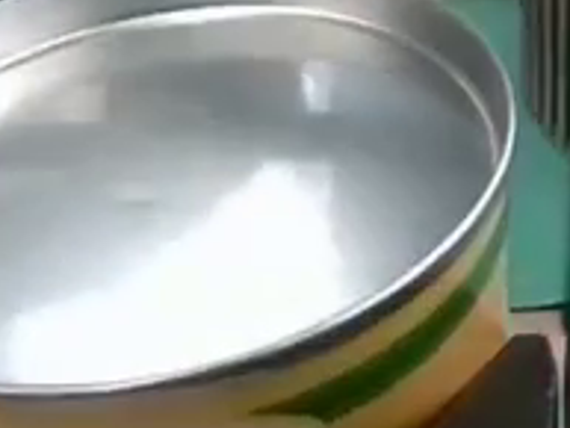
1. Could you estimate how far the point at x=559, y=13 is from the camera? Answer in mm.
273
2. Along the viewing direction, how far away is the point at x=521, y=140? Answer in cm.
31.7
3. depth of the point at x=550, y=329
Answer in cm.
25.3
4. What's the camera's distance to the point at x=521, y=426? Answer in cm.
7.9
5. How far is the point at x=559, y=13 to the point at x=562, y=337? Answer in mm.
95
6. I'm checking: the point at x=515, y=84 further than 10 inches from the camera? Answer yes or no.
yes
